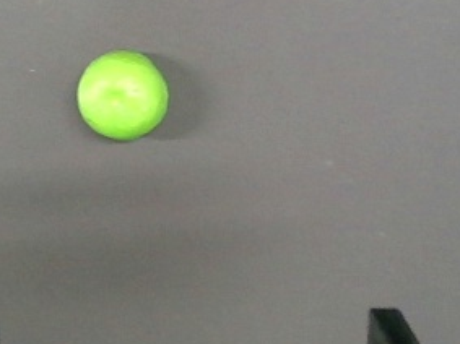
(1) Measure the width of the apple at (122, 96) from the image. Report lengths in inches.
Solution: 3.1 in
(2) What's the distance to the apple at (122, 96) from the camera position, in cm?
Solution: 52.3 cm
